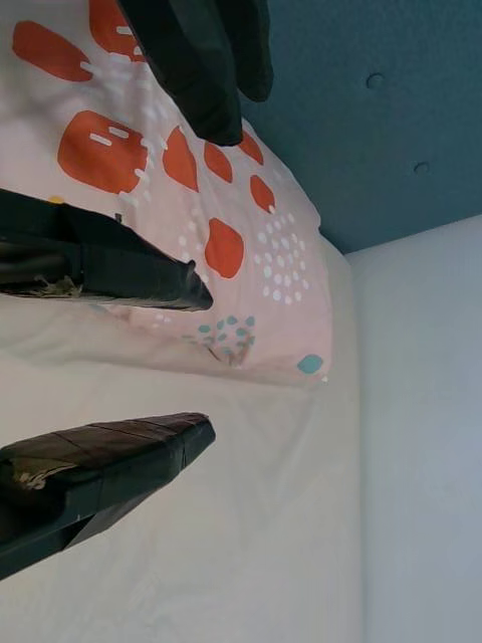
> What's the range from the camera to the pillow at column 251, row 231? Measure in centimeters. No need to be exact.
45 centimeters
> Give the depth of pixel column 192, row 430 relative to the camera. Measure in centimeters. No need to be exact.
9 centimeters
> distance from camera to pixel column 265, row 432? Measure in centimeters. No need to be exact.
63 centimeters
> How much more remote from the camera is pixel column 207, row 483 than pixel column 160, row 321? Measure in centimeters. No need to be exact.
10 centimeters
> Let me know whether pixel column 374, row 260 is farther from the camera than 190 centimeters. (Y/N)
N
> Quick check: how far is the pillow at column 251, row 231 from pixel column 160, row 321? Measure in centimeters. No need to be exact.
14 centimeters
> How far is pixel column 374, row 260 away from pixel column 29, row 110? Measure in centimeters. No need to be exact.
79 centimeters
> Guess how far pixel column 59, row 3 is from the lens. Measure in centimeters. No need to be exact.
31 centimeters
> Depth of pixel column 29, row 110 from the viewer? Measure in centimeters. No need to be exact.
31 centimeters
